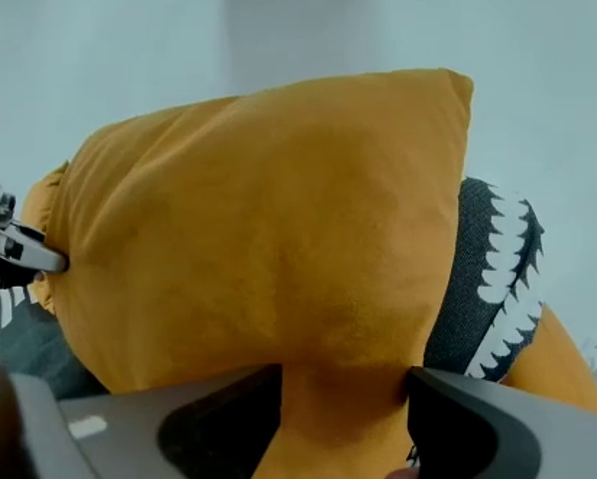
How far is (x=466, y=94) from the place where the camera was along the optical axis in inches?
4.13

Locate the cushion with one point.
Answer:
[275,232]

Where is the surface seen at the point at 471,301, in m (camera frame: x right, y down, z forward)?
(0.168, 0.059, 0.166)

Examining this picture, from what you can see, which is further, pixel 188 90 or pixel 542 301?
pixel 188 90

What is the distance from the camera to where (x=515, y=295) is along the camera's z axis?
143 millimetres

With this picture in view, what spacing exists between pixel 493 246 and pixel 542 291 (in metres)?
0.072

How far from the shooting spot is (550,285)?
179mm

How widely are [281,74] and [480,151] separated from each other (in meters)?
0.253

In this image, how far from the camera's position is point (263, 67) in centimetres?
25.2

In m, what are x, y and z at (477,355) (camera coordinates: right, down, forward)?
(0.182, 0.119, 0.158)

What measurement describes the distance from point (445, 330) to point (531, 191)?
198mm

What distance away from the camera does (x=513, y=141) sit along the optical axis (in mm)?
160

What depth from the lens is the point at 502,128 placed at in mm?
162

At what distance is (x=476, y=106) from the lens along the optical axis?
169 millimetres

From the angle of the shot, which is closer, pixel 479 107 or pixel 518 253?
pixel 518 253

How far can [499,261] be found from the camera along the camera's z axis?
15.4cm

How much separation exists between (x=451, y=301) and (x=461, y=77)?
195 mm

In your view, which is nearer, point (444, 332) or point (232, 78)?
point (444, 332)
